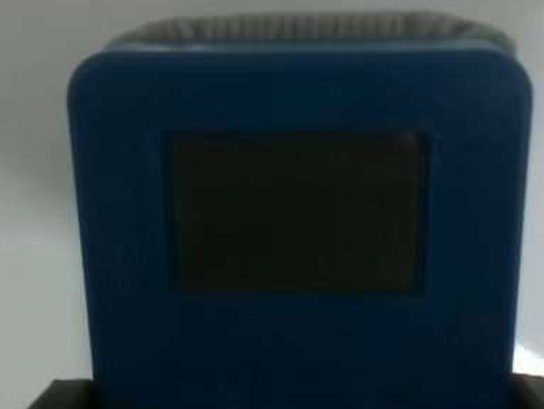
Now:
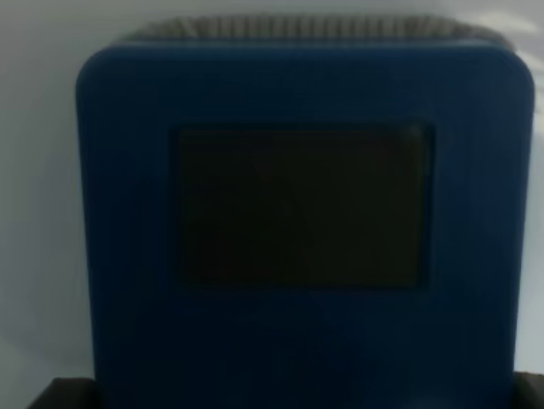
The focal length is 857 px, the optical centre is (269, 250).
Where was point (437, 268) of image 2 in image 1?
moved
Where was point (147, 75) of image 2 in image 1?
moved
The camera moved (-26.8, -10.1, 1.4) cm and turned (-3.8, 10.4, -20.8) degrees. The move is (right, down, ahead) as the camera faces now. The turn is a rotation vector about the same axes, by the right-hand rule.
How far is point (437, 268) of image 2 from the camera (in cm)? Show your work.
Same point in image 1: it moved, so can't triangulate
Depth ≈ 10.7 cm
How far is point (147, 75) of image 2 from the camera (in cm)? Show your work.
Same point in image 1: it moved, so can't triangulate
Depth ≈ 10.2 cm
